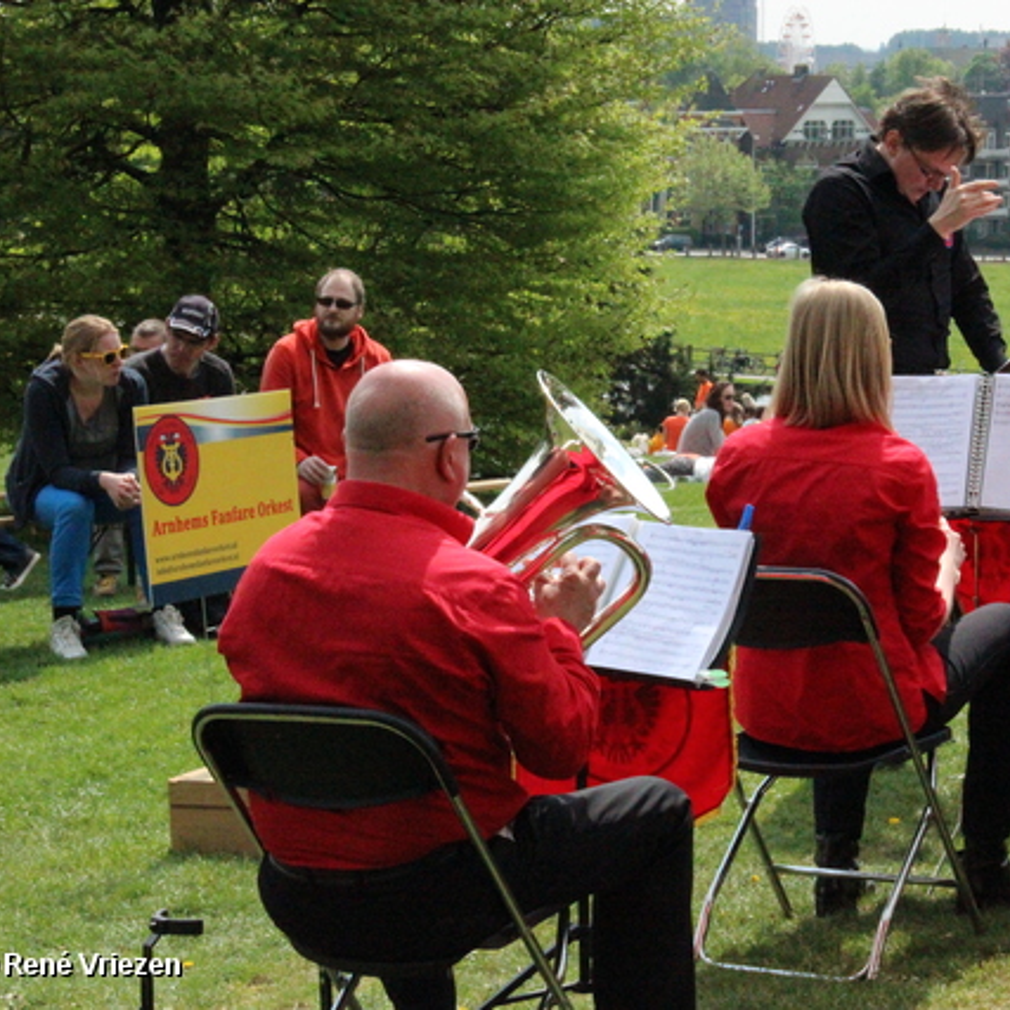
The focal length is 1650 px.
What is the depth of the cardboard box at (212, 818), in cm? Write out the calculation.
Endpoints: (170, 842), (254, 842)
Actual size: about 26.6 cm
Apparent size = 254 - 170 = 84 px
Depth = focal length * actual size / apparent size = 1650 * 26.6 / 84 = 522.5 cm
